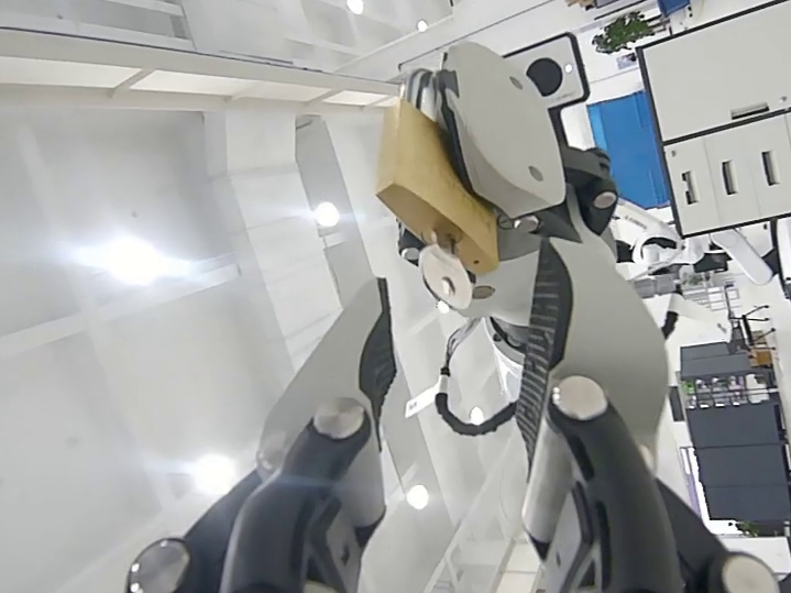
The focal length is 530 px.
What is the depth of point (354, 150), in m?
4.928
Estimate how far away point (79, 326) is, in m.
2.983
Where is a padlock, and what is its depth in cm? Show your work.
Pixel: (429, 185)
Opposite edges: (396, 216), (458, 177)
Size in the image = √((458 − 396)² + (216 − 177)²) = 73 px
Physical size ≈ 2.1 cm
Distance from the camera = focal length × physical size / size in the image = 530 × 2.1 / 73 = 15.2 cm
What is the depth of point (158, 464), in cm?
325.4
